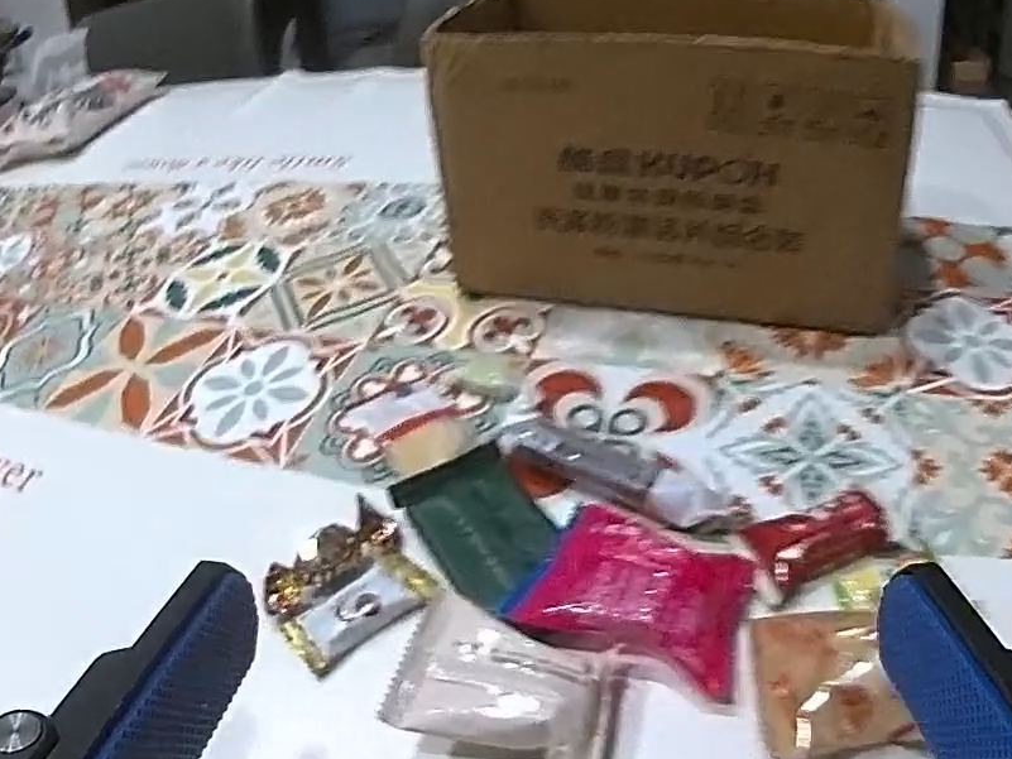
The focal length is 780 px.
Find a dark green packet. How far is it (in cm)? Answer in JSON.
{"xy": [475, 518], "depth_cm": 28.8}
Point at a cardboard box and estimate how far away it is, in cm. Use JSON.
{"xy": [671, 150], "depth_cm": 34.6}
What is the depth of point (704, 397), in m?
0.357
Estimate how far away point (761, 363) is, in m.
0.374
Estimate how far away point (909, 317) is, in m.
0.396
